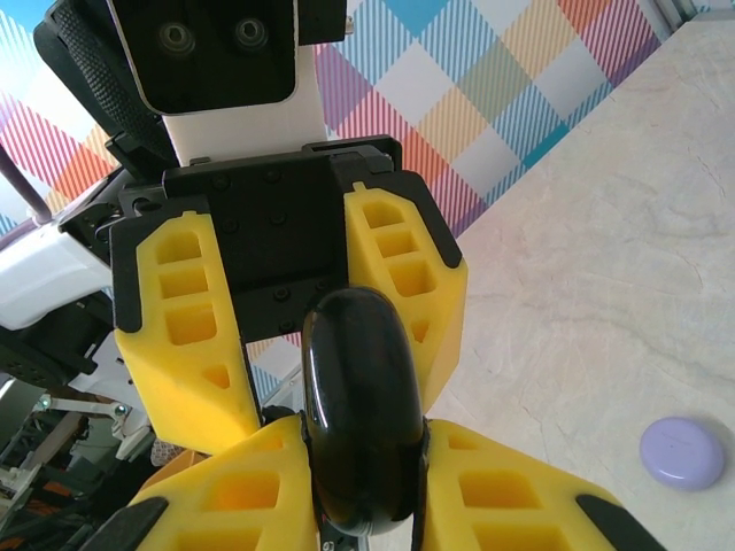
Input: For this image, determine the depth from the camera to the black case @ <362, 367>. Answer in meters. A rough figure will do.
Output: 0.07 meters.
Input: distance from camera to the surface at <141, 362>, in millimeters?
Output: 95 millimeters.
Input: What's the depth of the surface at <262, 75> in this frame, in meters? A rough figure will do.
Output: 0.12 meters.
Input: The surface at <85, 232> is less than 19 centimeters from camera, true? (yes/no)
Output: No.
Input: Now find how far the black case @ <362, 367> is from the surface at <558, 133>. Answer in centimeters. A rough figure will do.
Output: 78 centimeters.
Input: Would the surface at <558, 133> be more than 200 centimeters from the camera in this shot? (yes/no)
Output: No.
